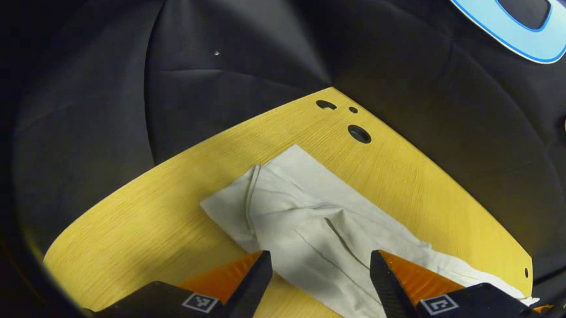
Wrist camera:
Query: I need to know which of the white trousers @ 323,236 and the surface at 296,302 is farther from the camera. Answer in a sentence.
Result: Between the white trousers @ 323,236 and the surface at 296,302, the greater distance from the camera belongs to the white trousers @ 323,236.
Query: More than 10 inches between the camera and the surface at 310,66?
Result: yes
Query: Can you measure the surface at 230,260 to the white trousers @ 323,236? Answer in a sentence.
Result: The direct distance between the surface at 230,260 and the white trousers @ 323,236 works out to 9.9 centimetres.
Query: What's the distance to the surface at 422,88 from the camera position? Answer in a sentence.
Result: The surface at 422,88 appears at a camera distance of 34.0 centimetres.
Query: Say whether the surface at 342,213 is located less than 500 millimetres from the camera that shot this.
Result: yes
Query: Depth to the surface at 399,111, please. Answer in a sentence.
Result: The estimated depth of the surface at 399,111 from the camera is 42.7 centimetres.
